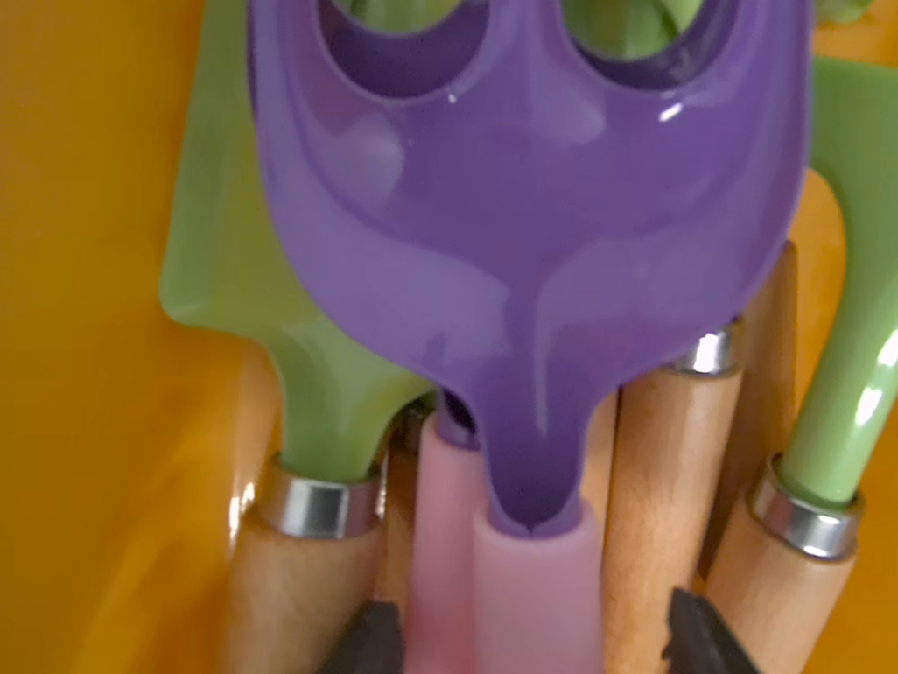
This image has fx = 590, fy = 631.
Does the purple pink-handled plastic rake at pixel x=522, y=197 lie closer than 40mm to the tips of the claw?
no
